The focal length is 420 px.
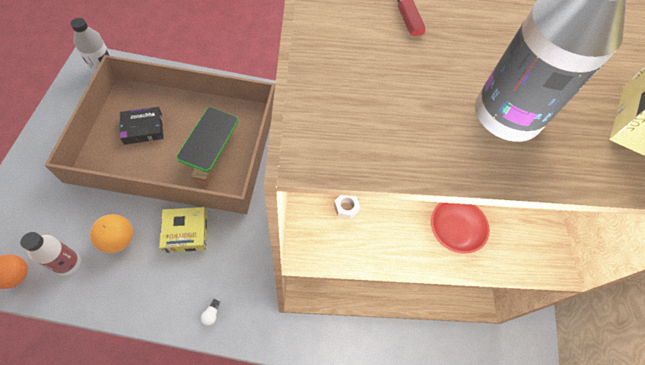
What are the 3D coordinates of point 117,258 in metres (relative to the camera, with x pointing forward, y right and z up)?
(0.820, -0.405, -0.151)

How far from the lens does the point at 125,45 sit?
7.073ft

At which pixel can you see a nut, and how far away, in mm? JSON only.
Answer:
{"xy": [344, 212], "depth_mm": 584}

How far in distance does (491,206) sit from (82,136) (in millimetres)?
849

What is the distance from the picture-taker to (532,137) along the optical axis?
0.357 meters

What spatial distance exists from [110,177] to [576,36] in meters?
0.809

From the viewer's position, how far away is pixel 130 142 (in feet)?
3.061

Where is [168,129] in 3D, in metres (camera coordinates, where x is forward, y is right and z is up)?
(0.963, -0.357, 0.123)

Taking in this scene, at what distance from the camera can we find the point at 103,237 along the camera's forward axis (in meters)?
0.771

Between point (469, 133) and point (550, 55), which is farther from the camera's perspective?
point (469, 133)

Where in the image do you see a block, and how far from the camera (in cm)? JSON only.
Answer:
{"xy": [201, 176], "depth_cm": 87.7}

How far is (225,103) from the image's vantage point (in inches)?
39.74

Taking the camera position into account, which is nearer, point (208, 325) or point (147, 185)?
point (208, 325)

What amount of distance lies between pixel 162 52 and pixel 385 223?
194.9 cm

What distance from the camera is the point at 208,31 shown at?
224.1 centimetres

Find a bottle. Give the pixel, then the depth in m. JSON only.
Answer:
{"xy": [88, 43], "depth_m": 0.920}

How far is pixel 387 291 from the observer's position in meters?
0.818

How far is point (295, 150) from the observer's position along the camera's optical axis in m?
0.337

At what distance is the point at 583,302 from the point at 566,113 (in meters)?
0.532

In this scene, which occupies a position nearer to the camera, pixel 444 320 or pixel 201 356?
pixel 444 320
